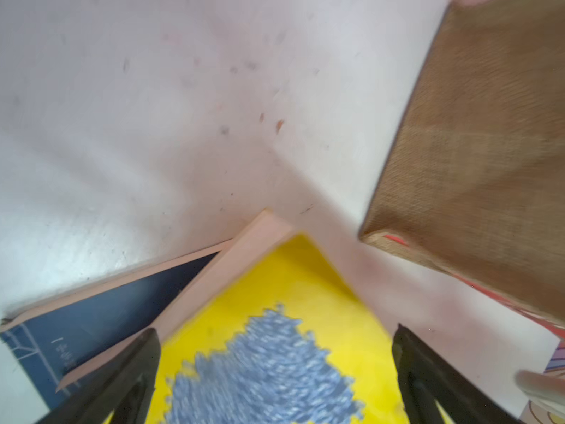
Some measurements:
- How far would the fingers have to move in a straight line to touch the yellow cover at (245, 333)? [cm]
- about 2.1 centimeters
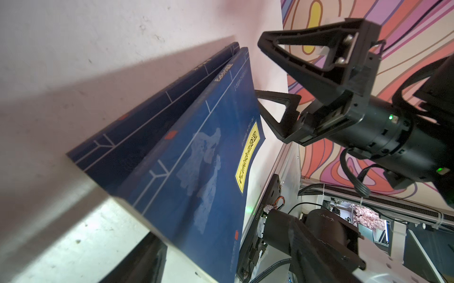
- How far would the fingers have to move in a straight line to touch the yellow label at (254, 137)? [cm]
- about 13.2 centimeters
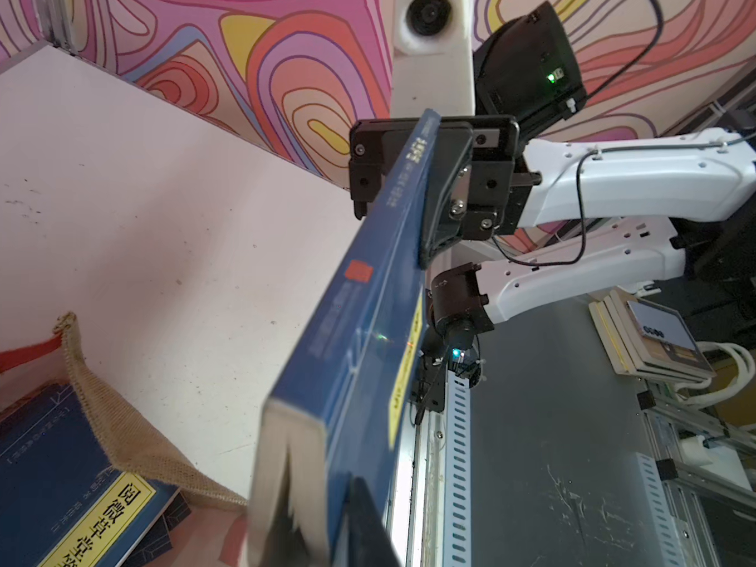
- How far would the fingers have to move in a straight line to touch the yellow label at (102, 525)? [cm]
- about 26.5 centimeters
